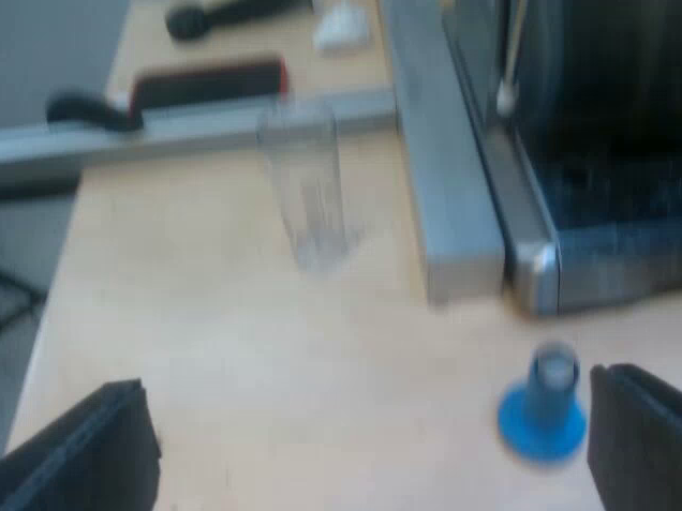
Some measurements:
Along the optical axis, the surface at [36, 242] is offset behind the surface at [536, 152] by 118.8 centimetres.
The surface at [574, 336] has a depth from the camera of 43.0 centimetres.
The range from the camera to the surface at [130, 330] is 46.9 centimetres.
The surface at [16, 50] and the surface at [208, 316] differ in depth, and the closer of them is the surface at [208, 316].
